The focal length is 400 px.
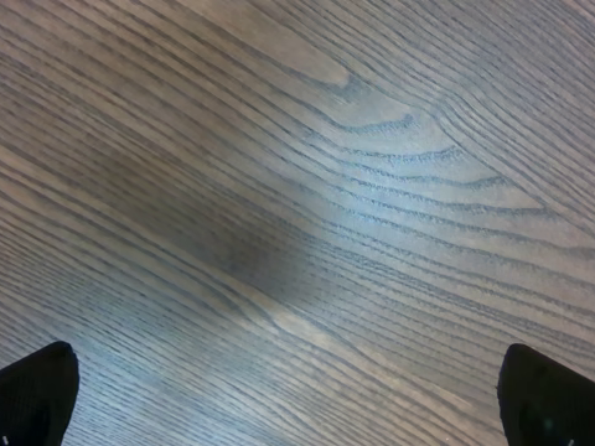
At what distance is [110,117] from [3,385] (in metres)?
0.16

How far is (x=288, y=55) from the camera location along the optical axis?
0.20m

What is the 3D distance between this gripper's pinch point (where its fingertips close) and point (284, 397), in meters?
0.15

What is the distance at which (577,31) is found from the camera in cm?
21.7

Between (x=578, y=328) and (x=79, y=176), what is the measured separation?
0.30 metres

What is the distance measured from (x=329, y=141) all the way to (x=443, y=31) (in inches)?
3.21

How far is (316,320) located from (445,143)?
12.0 cm

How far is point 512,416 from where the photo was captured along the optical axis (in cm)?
8.7

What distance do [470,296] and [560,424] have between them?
17.3 centimetres

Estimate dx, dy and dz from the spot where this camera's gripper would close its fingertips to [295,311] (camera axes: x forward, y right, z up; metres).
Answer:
(0.129, 0.003, -0.015)

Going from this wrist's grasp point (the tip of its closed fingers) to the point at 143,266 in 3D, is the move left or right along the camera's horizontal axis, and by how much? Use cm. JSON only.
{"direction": "left", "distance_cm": 7.8}

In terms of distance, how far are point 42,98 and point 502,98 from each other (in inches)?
9.31

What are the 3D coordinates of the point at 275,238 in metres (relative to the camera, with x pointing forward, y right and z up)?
(0.216, -0.012, -0.008)

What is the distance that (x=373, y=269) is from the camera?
0.741 ft

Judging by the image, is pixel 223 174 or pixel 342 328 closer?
pixel 223 174

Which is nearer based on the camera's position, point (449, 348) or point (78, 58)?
point (78, 58)

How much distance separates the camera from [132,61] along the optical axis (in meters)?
0.19

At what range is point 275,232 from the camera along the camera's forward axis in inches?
8.50

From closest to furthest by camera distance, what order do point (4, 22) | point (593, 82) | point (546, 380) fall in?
point (546, 380)
point (4, 22)
point (593, 82)

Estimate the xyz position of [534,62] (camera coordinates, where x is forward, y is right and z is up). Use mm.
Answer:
(217, 126, 86)

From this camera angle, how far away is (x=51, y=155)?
196 mm

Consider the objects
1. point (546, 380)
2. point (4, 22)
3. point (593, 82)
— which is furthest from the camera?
point (593, 82)

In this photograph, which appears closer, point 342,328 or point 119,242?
point 119,242

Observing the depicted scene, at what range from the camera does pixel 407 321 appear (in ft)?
0.77

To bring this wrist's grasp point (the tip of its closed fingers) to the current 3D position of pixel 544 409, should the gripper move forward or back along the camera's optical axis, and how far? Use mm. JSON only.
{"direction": "back", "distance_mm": 17}

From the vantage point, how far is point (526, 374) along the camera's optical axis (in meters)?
0.08

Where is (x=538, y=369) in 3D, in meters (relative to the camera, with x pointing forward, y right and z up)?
(0.080, 0.047, -0.029)
